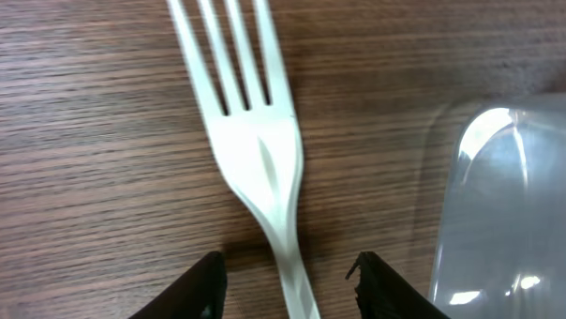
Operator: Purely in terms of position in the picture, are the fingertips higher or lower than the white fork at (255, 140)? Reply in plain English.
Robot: In the picture, the fingertips appear lower than the white fork at (255, 140).
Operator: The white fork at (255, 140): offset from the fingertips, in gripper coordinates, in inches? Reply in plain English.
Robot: The hand-frame displacement from the fingertips to the white fork at (255, 140) is 0.5 inches left, 1.4 inches up and 0.7 inches forward.
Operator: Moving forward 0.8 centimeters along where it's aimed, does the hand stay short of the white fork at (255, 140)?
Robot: Yep.
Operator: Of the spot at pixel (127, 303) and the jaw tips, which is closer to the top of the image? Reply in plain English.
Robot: The jaw tips are closer to the top edge than the spot at pixel (127, 303).
